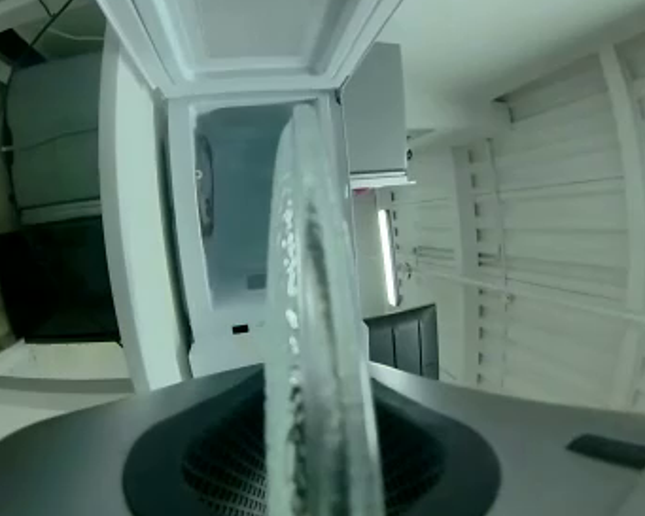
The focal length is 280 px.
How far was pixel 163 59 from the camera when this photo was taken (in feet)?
0.72

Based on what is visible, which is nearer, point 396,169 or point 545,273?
point 396,169

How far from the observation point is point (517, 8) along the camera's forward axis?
79.7 centimetres

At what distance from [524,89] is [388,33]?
1575 millimetres

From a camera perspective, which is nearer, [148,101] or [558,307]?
[148,101]

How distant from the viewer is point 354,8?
0.20 meters

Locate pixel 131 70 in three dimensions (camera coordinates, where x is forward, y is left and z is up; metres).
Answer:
(0.226, 0.202, 0.196)

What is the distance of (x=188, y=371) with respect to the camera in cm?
38.5

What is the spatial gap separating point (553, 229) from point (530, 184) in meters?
0.41

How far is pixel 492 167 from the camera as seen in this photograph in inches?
92.80

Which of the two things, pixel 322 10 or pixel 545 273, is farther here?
pixel 545 273

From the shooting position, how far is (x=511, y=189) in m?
2.22

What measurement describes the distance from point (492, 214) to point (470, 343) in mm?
1409

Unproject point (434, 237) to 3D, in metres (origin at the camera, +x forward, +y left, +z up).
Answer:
(3.276, -1.324, 0.231)

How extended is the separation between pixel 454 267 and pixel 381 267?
1.13m

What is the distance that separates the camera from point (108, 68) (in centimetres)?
19.0

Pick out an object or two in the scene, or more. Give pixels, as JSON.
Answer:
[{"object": "plate", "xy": [316, 314]}]

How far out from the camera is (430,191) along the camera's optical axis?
3174 mm
